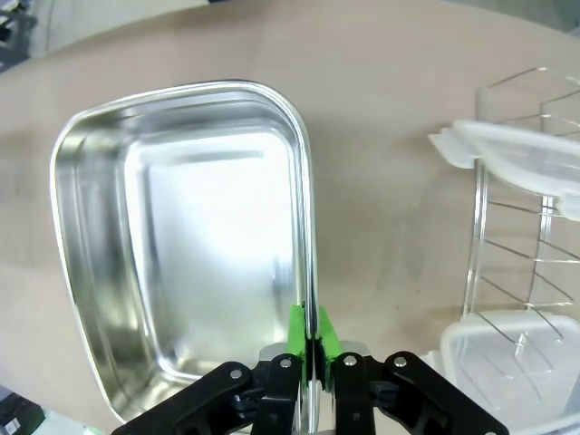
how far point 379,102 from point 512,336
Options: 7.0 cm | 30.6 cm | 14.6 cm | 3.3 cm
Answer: 30.6 cm
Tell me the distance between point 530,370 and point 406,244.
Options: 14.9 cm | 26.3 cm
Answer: 26.3 cm
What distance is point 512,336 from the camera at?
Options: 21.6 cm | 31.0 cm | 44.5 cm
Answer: 31.0 cm
